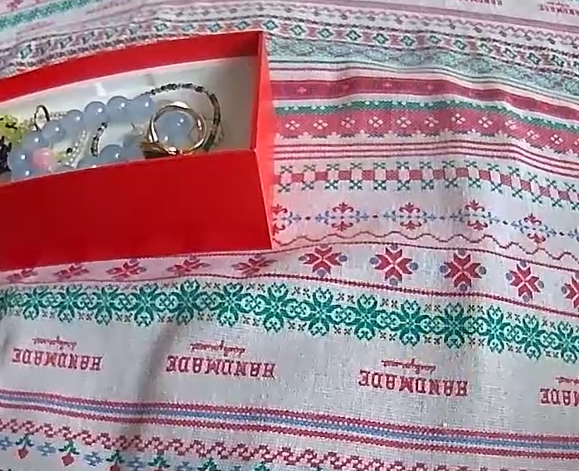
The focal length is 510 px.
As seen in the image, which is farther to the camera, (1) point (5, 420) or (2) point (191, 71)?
(2) point (191, 71)

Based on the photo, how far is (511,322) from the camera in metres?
0.195

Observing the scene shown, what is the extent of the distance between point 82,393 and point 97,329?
28mm

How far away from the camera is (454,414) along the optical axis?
0.173 meters

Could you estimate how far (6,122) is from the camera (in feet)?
0.823

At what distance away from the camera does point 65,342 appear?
20.1 cm

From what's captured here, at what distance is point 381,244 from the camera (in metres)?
0.217

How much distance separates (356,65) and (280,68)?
4.5 cm

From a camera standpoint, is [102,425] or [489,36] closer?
[102,425]

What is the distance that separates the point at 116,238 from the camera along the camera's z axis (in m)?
0.223

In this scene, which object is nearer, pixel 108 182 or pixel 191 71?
pixel 108 182

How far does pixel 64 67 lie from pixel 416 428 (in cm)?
24.8

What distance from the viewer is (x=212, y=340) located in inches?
7.63

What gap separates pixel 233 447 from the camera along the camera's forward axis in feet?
0.558

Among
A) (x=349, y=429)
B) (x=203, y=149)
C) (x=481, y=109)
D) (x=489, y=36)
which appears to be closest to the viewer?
(x=349, y=429)

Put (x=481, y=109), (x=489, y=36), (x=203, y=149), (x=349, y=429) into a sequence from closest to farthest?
(x=349, y=429) < (x=203, y=149) < (x=481, y=109) < (x=489, y=36)

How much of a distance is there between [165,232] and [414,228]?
110 mm

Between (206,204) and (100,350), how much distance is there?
0.075 metres

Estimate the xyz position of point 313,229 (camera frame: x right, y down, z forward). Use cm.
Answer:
(1.1, -0.3, 23.5)

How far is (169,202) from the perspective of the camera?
0.672 feet

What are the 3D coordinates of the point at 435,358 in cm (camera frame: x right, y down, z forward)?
(5.7, 4.5, 18.7)

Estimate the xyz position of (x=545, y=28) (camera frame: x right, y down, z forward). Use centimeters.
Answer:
(19.9, -17.6, 34.6)

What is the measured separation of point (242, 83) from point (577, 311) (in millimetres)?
184
